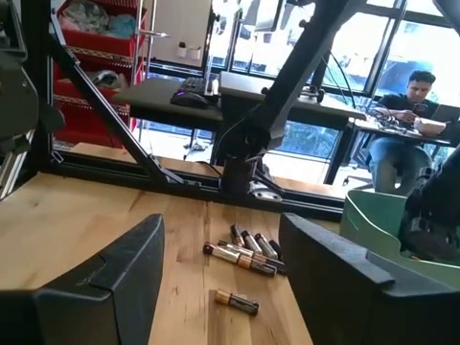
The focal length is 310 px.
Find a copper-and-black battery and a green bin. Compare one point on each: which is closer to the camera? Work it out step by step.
Copper-and-black battery: pixel (227, 298), depth: about 34.3 cm
Green bin: pixel (373, 209), depth: about 51.1 cm
Comparison: 34.3 < 51.1
Closer: copper-and-black battery
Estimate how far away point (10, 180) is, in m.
0.476
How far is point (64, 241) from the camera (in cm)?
39.7
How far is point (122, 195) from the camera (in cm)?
52.9
